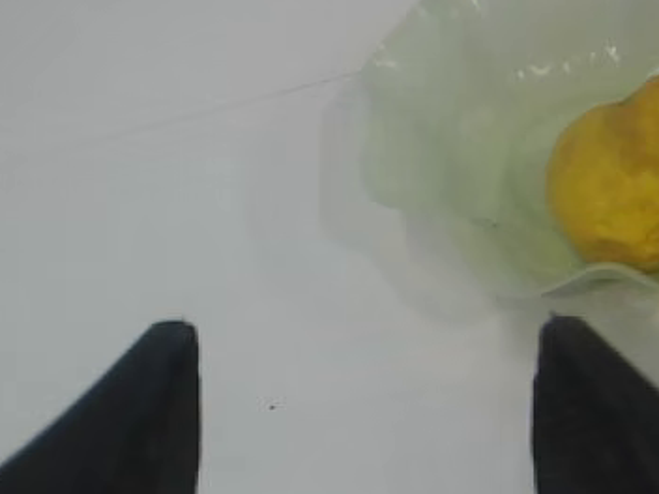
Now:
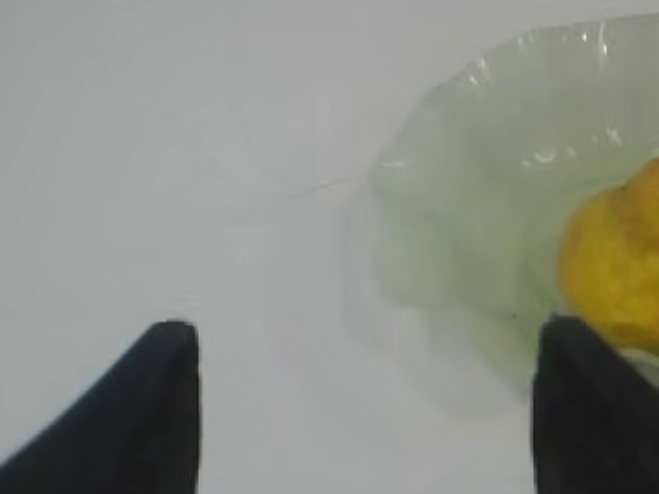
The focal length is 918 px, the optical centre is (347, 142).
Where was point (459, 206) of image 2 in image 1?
[449, 113]
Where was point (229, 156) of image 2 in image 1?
[214, 45]
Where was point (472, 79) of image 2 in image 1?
out of view
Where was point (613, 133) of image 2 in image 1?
[611, 51]
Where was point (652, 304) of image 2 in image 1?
[640, 222]
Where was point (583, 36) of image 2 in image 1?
out of view
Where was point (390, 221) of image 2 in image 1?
[378, 122]
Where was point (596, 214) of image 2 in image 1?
[591, 128]
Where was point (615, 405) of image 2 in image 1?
on the gripper
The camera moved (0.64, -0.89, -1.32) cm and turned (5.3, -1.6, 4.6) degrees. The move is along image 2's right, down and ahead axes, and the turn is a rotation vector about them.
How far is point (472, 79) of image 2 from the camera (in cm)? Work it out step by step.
Match in image 1: out of view, so can't triangulate
Depth ≈ 48.0 cm
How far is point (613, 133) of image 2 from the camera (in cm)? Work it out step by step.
Match in image 1: (611, 51)
Lens distortion: small
Without the rotation = (611, 51) rotated by (-5.3, 1.6, -4.6) degrees = (633, 114)
Disparity in x = 633 − 613 = 20 px
Pixels from centre = 633 − 347 = 286 px
Depth = (focal length × move right − pixels from centre × move ahead) ÷ disparity = (918 × 0.64 − 286 × (-1.32)) ÷ 20 = (587.52 − (-377.52)) ÷ 20 = 965.04 ÷ 20 = 48.3 cm
